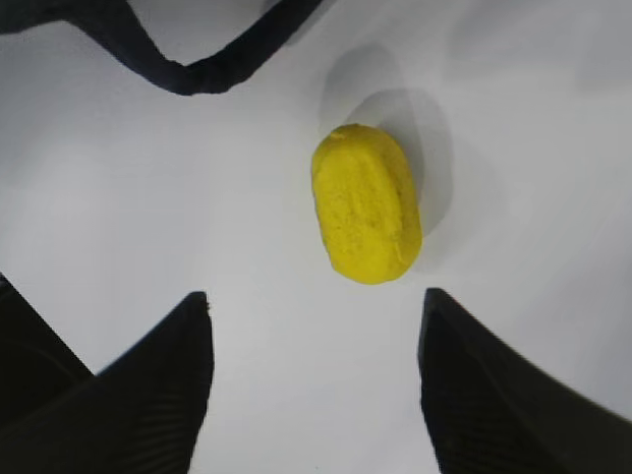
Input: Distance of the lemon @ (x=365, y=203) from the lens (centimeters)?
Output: 19
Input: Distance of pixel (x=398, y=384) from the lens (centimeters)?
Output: 25
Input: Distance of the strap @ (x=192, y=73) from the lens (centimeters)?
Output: 18
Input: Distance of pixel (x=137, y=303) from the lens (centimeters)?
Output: 28
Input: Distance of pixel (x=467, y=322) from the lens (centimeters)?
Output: 10
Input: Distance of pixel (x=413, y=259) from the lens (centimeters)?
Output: 21
